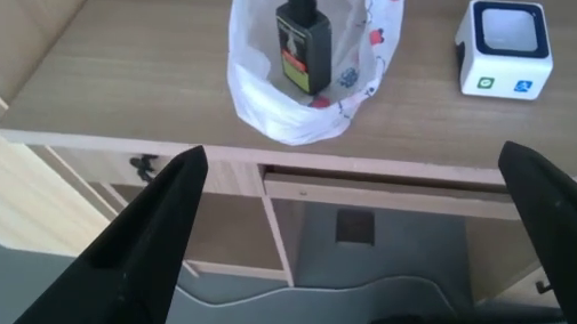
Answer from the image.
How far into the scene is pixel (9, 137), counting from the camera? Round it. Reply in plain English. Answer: The depth is 49 cm.
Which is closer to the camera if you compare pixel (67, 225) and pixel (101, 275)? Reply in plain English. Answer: Pixel (101, 275), it seems.
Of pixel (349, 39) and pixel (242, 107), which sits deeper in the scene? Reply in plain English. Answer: Pixel (349, 39) is deeper.
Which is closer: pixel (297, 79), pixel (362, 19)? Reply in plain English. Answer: That's pixel (297, 79).
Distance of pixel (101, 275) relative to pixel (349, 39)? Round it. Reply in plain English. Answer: Straight line: 50 cm.
